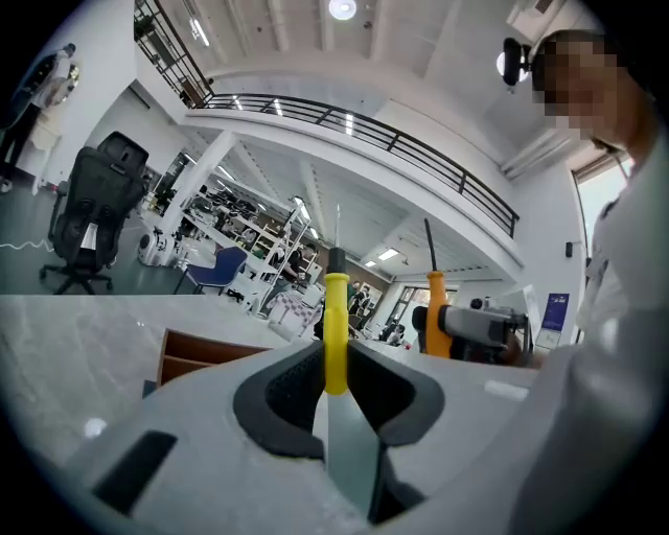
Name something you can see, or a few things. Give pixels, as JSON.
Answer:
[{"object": "handle", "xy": [336, 334]}]

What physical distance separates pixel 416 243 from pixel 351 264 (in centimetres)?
242.7

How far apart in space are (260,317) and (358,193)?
2.644 metres

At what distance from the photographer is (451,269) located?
10.972 ft

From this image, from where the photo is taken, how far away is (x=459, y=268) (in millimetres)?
3032

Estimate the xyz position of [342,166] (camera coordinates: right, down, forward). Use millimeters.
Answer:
(93, -1257, 1859)

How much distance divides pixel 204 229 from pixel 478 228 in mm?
3968

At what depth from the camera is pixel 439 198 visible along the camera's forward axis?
1763 millimetres

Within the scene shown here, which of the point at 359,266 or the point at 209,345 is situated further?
the point at 359,266

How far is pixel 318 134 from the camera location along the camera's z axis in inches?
71.29

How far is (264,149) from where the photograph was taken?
8.998ft

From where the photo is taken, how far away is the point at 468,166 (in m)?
2.215

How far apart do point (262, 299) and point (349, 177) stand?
222.5 cm

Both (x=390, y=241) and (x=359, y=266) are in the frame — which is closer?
(x=390, y=241)

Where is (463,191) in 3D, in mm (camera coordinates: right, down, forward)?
(2086, -1169, 2020)

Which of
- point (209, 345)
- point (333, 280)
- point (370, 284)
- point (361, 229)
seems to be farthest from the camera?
point (370, 284)

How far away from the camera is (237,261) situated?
1.607 meters

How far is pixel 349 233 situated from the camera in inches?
192.47
